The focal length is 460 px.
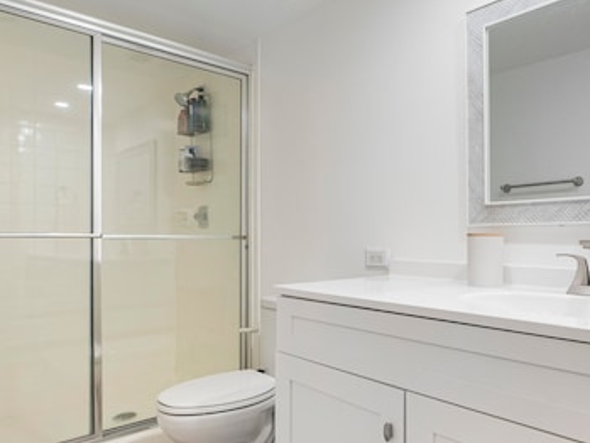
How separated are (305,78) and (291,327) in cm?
135

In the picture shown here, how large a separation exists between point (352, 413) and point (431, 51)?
1.29 metres

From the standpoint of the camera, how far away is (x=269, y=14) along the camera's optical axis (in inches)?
91.9

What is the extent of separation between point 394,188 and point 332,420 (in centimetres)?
93

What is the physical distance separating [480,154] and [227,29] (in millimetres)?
1643

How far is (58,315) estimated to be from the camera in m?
2.30

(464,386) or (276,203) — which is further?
(276,203)

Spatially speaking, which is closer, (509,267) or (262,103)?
(509,267)

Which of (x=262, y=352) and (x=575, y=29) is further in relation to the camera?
(x=262, y=352)

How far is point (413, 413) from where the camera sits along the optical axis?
3.37 ft

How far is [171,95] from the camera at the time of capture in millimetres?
2641

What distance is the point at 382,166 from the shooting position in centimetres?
185

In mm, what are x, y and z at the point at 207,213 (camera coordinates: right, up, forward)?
(-483, 39, 2707)

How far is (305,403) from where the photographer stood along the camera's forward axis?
1331 millimetres

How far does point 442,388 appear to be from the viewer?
0.97 meters

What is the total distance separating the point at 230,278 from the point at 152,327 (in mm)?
483

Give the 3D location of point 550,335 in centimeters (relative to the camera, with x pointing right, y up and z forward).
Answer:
(47, -21, 79)

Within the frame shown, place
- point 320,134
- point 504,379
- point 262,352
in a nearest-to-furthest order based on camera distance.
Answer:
point 504,379, point 320,134, point 262,352

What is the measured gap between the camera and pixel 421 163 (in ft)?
5.58

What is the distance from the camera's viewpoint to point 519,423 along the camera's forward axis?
824 millimetres

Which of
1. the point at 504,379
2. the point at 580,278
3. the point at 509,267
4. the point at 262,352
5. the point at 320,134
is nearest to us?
the point at 504,379

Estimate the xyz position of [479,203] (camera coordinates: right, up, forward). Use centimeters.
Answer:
(64, 6, 151)

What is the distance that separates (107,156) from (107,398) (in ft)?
3.92
